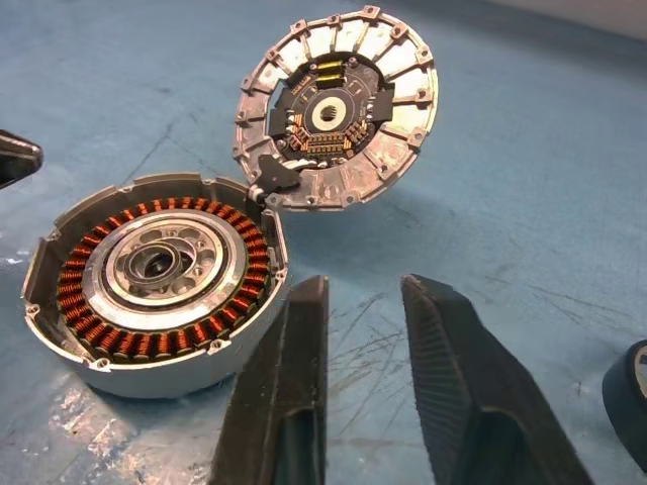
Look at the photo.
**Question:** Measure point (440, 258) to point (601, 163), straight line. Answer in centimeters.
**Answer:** 16.1 centimeters

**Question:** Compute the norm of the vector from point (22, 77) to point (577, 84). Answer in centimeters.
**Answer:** 45.8 centimeters

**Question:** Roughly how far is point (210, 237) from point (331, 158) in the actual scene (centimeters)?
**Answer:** 6.2 centimeters

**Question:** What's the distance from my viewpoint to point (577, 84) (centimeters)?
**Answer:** 35.5 centimeters

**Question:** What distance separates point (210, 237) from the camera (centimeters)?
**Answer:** 16.6 centimeters

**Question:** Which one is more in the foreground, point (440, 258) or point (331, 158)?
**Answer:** point (331, 158)

